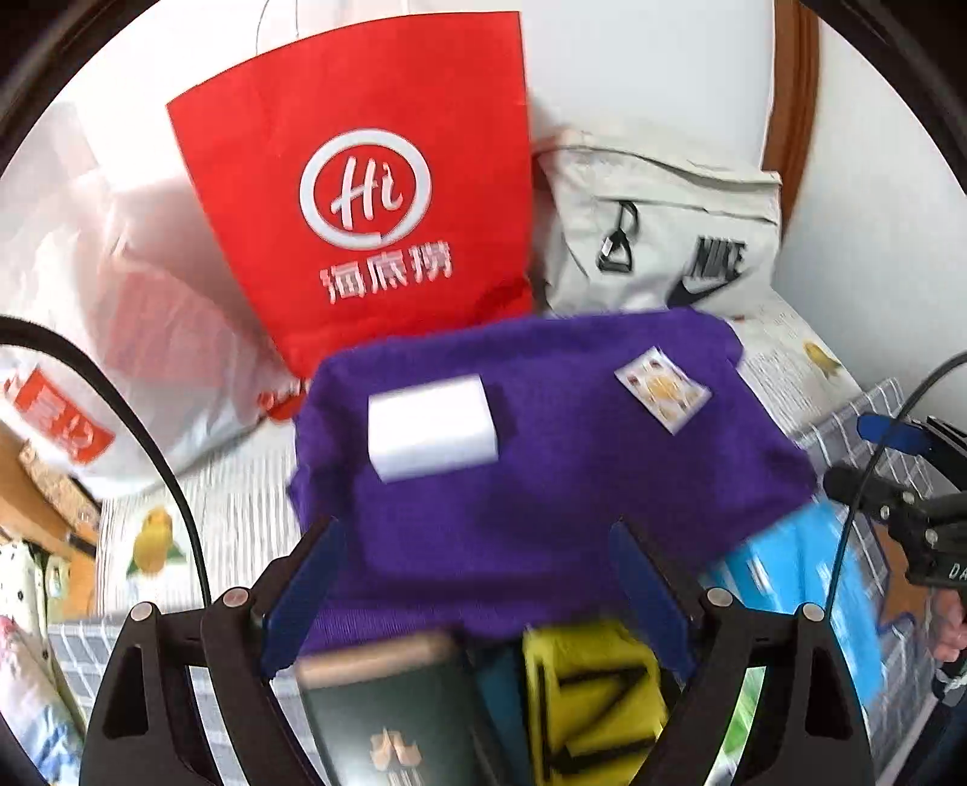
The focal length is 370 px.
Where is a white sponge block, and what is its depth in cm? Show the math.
Position in the image: (433, 427)
Edge pixels: (368, 441), (491, 417)
Apparent size = sqrt((491 - 368)**2 + (441 - 417)**2) = 125 px
Real size ~ 8.0 cm
Distance = focal length * real size / apparent size = 370 * 8.0 / 125 = 23.7 cm
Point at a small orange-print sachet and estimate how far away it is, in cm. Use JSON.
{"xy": [663, 389], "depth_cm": 27.9}
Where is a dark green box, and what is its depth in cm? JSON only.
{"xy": [387, 714], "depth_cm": 11.6}
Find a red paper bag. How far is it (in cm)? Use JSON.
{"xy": [357, 200], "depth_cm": 20.0}
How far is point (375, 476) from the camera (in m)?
0.249
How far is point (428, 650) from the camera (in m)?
0.134
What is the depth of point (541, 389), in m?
0.288
